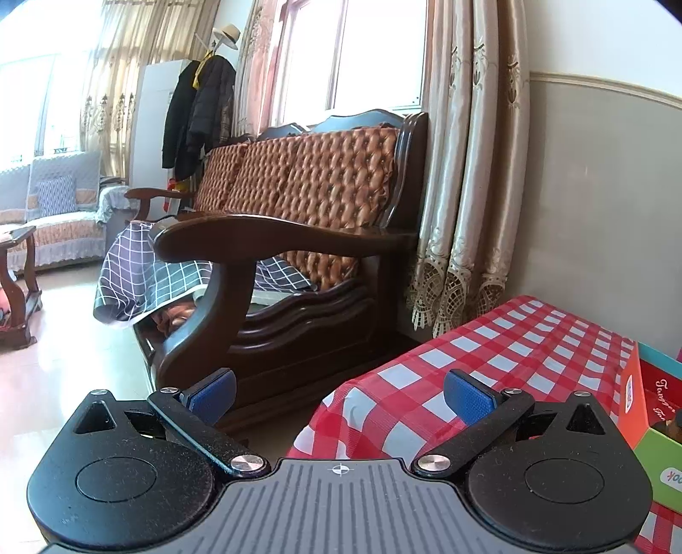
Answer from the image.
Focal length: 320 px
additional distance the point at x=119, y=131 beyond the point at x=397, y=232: 148 centimetres
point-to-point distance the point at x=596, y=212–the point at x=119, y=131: 343 centimetres
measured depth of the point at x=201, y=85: 158 centimetres
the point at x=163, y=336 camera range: 52 centimetres
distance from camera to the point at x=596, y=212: 50 centimetres
